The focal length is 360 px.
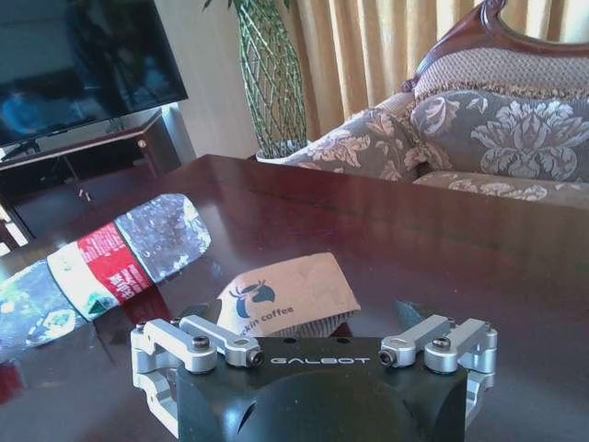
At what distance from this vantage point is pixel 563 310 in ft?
0.68

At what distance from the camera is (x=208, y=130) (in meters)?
2.59

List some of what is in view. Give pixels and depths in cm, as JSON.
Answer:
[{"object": "black stand", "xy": [83, 168], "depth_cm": 207.9}, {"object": "printed tan scrap", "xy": [290, 293], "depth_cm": 21.9}, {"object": "bottle", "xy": [100, 262], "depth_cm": 27.8}]

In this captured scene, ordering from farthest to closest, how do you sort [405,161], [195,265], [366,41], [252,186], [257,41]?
[366,41] → [257,41] → [405,161] → [252,186] → [195,265]

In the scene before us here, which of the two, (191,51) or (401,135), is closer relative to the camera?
(401,135)

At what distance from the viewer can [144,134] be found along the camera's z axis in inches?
81.49

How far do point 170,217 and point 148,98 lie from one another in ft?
6.73

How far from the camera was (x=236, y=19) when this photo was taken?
2515 millimetres

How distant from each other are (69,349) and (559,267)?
0.35m

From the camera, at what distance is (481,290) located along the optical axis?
0.768 feet

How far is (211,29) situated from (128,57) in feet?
2.34

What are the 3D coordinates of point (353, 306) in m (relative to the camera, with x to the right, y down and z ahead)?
(0.036, 0.047, 0.207)

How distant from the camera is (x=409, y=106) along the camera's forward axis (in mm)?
1319

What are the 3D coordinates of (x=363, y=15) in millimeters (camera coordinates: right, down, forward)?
(417, -1187, 2035)

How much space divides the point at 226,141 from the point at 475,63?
1847mm

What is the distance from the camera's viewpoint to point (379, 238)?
1.001ft

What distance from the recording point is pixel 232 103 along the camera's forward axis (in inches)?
105.62

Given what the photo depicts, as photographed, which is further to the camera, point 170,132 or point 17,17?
point 170,132
